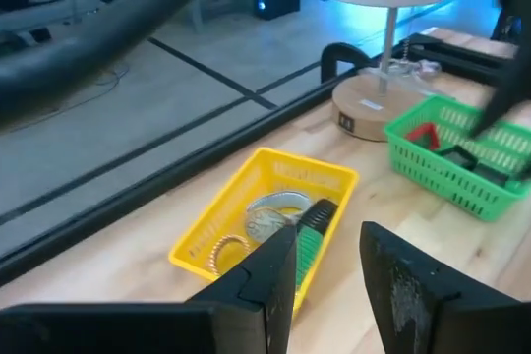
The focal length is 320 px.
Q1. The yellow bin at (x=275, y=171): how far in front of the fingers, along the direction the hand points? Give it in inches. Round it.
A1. Close to 9 in.

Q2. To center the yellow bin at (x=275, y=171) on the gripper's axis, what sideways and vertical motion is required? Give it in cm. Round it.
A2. You'd move 4 cm to the left and 5 cm down.

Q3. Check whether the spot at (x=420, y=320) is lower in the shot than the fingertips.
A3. Yes.

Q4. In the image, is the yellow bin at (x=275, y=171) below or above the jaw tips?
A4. In the image, the yellow bin at (x=275, y=171) is above the jaw tips.

